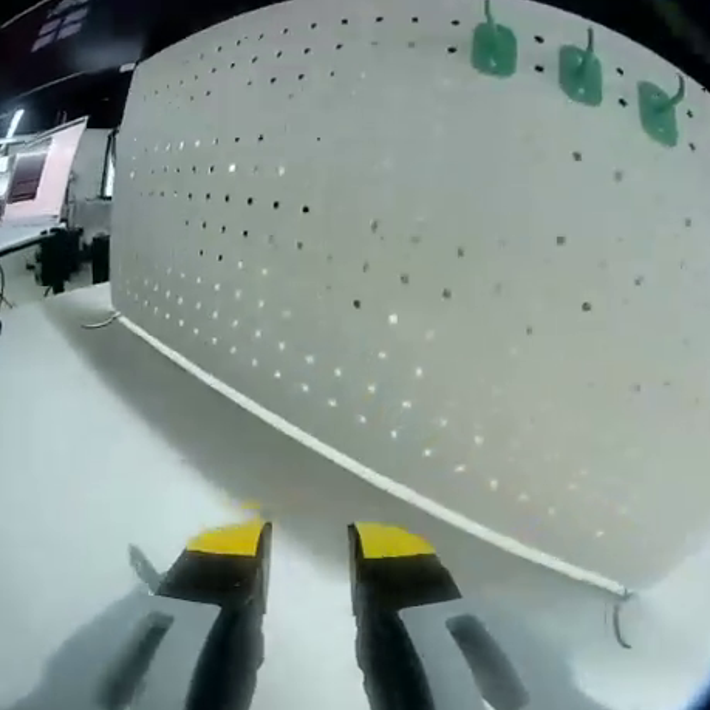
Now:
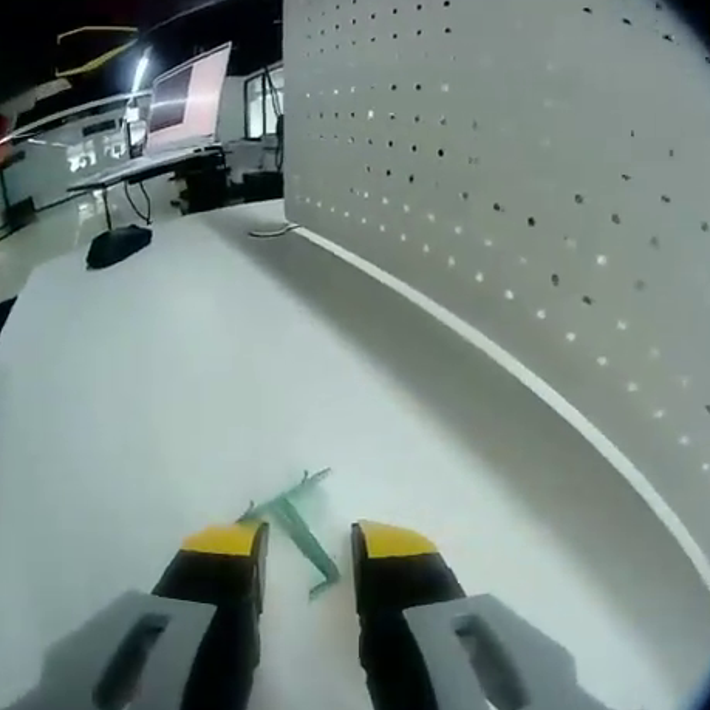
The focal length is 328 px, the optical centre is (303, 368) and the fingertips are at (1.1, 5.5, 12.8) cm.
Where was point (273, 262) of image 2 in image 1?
[98, 356]
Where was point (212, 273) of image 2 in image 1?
[51, 370]
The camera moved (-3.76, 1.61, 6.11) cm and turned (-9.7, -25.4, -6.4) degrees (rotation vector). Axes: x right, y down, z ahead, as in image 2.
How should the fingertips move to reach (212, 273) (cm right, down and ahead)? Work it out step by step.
In image 1: (51, 370)
Lens distortion: too large to triangulate
Depth ~ 30.3 cm
Right of the camera ~ -8.9 cm
Down from the camera ~ -9.4 cm
From the fingertips = (right, down, depth) - fingertips = (-8.9, -9.4, 30.3) - (1.1, 5.5, 12.8) = (-10.0, -14.9, 17.5) cm
If I closed now, would that point be between the fingertips? no
